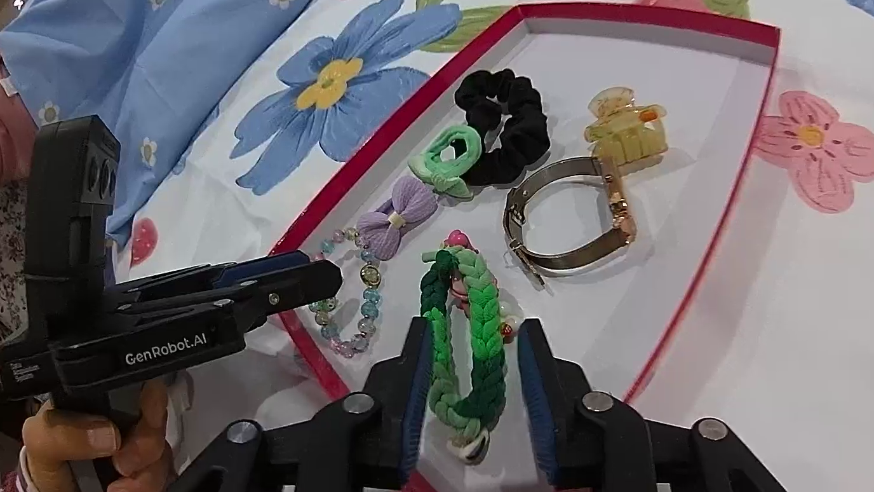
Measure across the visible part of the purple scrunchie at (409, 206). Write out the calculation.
Physical size ≈ 4.7 cm
Edges: (369, 244), (426, 187)
Size in the image = √((426 − 369)² + (244 − 187)²) = 81 px
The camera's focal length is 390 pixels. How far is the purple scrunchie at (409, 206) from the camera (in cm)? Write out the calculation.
Distance from the camera = focal length × physical size ÷ size in the image = 390 × 4.7 ÷ 81 = 22.6 cm
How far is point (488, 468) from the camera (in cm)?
12.9
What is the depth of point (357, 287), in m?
0.21
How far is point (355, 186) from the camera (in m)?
0.25
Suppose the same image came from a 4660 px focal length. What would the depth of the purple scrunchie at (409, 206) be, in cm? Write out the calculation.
Distance from the camera = focal length × physical size ÷ size in the image = 4660 × 4.7 ÷ 81 = 270.4 cm
